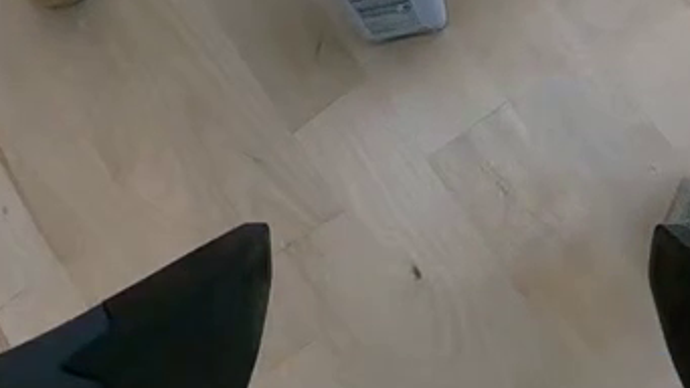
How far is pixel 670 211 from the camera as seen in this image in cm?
27.8

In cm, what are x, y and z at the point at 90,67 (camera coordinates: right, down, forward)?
(-13.7, -6.9, 36.1)

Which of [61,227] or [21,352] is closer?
[21,352]

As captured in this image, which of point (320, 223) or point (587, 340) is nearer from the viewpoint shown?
point (587, 340)

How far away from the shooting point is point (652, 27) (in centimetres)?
28.7

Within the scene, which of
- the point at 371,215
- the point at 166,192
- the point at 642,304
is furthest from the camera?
the point at 166,192

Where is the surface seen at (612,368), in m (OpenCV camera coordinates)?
(0.117, 0.076, 0.284)

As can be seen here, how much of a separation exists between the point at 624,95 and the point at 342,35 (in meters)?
0.139

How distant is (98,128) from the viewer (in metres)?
0.357

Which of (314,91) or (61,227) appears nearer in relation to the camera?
(314,91)

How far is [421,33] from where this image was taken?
30.9 cm

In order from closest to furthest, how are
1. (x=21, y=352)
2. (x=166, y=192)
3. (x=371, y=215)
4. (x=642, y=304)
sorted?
(x=21, y=352)
(x=642, y=304)
(x=371, y=215)
(x=166, y=192)

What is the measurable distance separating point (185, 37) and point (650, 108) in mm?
236

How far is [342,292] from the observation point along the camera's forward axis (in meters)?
0.318

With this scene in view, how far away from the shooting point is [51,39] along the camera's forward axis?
0.368 m

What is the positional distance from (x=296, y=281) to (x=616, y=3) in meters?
0.202

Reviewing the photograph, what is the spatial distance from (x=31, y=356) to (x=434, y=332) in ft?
0.834

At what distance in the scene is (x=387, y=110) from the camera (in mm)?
317

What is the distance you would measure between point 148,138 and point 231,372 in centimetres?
27.7

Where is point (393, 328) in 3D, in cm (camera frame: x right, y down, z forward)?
(2.3, 6.2, 31.0)

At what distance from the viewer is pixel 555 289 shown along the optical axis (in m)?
0.293

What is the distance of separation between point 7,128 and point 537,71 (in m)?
0.285

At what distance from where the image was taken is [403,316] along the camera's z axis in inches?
12.19
